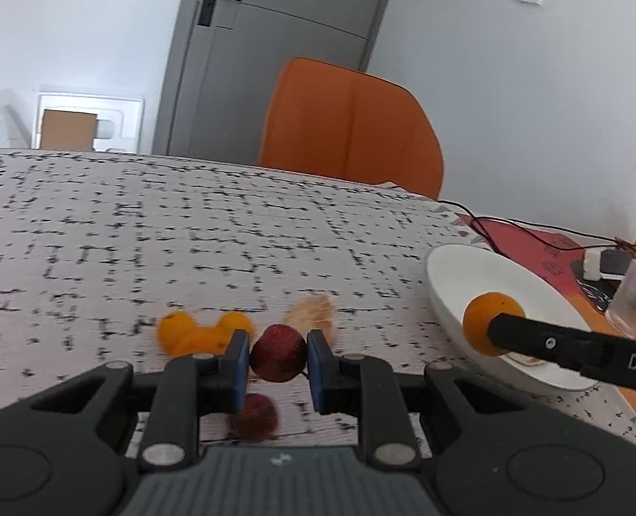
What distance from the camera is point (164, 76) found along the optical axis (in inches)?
54.83

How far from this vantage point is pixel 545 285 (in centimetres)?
38.9

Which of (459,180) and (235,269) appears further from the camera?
(459,180)

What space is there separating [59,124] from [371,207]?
1420mm

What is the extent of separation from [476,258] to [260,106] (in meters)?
1.446

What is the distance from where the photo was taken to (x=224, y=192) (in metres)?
0.416

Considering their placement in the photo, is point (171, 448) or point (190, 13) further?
point (190, 13)

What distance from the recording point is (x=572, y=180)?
849mm

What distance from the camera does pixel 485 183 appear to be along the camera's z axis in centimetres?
112.7

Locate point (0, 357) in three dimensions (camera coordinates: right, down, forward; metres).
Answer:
(-0.171, 0.057, 0.159)

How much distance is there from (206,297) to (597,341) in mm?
232

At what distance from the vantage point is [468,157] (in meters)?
1.186

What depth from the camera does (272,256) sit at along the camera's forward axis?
0.331 meters

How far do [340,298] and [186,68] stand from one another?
1456 millimetres

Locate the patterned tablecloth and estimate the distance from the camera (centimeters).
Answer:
[125,237], 29.2 centimeters

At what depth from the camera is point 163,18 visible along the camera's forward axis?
126.0cm

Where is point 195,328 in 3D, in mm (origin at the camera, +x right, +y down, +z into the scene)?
(-65, 38, 202)

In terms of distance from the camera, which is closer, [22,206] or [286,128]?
[22,206]
